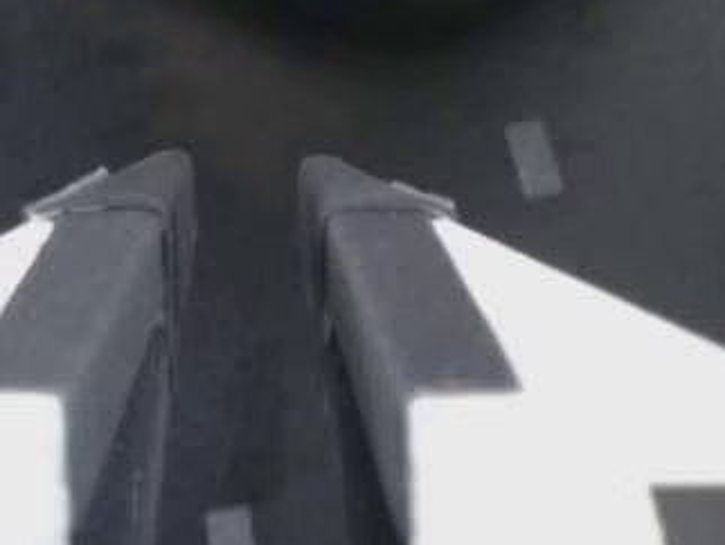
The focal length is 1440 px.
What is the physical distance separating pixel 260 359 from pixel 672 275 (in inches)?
3.99

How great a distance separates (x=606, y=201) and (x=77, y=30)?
0.439 feet

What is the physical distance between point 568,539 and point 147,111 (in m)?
0.286

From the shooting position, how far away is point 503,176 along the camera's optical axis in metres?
0.348

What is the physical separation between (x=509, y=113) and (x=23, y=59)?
0.388 ft

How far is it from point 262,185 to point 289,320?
0.108ft

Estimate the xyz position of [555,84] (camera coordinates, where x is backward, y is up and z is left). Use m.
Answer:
(-0.358, 0.047, -0.047)

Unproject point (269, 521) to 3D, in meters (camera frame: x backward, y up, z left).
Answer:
(-0.316, -0.054, 0.020)

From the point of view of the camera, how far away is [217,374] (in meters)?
0.323

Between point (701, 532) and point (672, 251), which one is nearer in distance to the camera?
point (701, 532)

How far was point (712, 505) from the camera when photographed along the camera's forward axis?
6.2cm

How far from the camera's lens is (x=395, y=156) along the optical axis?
34.5 centimetres

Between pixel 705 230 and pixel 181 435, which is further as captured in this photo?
pixel 705 230

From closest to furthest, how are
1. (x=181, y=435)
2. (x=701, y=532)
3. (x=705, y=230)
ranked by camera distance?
(x=701, y=532) → (x=181, y=435) → (x=705, y=230)

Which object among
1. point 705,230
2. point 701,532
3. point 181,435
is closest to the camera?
point 701,532

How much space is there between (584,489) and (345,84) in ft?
0.953

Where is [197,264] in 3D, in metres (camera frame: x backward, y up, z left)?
(-0.331, 0.002, 0.038)

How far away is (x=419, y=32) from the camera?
35.5 cm

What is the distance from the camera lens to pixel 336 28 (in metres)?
0.351

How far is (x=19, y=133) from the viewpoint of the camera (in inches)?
12.94

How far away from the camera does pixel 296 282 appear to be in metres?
0.332

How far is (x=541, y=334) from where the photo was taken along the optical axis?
78 millimetres
